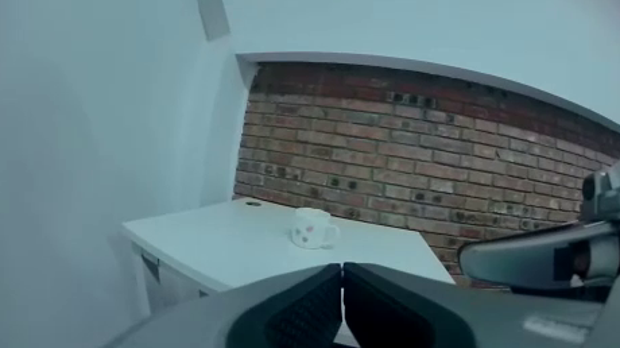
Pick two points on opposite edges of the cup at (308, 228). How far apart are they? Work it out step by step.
Actual span ≈ 12.9 cm
Opposite edges: (289, 228), (338, 228)
Span in the image = 338 - 289 = 49 px
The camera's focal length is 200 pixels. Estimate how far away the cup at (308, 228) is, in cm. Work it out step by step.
Depth = focal length * actual span / span in the image = 200 * 12.9 / 49 = 52.7 cm
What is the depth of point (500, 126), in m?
0.752
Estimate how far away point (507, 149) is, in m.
0.745
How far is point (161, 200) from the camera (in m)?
0.665
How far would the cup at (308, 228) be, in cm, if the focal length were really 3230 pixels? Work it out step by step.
Depth = focal length * actual span / span in the image = 3230 * 12.9 / 49 = 850.3 cm
